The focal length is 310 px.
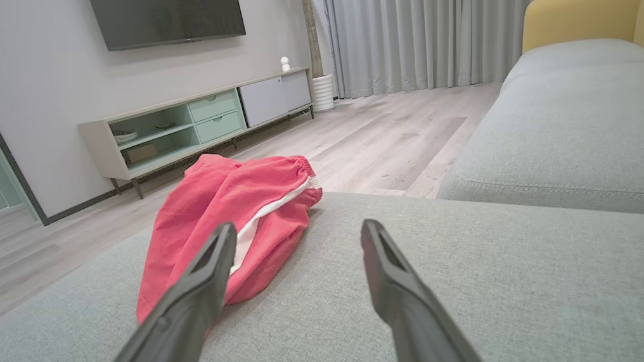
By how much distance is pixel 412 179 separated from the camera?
4.639 ft

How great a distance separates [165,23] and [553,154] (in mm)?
2403

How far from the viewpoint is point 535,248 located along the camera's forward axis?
0.960ft

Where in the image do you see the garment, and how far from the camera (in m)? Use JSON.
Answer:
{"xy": [231, 206], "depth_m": 0.332}

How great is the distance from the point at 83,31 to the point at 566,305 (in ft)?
8.097

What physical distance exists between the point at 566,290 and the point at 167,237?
1.172 ft

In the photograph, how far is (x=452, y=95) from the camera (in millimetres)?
3002

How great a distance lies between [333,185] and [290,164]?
1.099 meters

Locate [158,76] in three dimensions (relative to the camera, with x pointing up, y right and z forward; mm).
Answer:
(751, -1177, 2212)

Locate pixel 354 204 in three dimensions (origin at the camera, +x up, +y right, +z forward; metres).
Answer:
(-0.035, 0.045, 0.453)

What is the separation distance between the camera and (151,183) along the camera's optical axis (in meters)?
2.125

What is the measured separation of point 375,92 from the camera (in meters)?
3.917

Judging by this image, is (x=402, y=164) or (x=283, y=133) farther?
(x=283, y=133)

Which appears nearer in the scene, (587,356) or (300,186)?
(587,356)

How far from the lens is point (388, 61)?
370.8 centimetres

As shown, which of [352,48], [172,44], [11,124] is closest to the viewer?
[11,124]

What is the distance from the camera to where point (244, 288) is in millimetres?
281

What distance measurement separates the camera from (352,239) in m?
0.352
